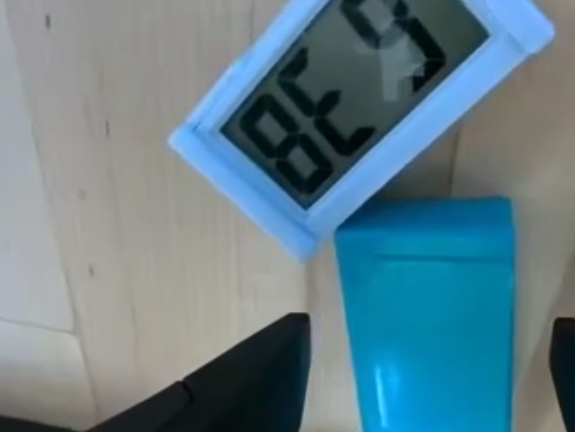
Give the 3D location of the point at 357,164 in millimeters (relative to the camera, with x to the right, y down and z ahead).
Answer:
(13, -9, 97)

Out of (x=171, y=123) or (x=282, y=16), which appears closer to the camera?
(x=282, y=16)

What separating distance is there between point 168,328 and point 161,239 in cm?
2.7

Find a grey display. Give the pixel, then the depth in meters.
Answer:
(359, 79), 0.092 meters

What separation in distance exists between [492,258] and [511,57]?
0.034 metres

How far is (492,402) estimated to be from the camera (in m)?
0.105

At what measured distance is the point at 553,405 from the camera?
124 mm

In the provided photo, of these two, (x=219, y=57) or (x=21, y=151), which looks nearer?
(x=219, y=57)

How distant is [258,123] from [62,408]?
0.402 feet

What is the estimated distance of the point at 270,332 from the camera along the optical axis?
0.097 meters

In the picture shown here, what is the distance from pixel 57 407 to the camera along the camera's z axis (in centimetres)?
17.6

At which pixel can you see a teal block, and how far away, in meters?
(434, 326), 0.102 meters

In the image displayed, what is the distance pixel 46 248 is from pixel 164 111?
0.052 m

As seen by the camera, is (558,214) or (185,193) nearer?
(558,214)

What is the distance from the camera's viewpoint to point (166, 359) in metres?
0.153

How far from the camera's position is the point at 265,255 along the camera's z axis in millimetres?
129

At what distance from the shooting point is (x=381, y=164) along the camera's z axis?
95 mm

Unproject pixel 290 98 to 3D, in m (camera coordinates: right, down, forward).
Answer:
(0.001, -0.020, 0.097)

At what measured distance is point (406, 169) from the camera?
0.110 m
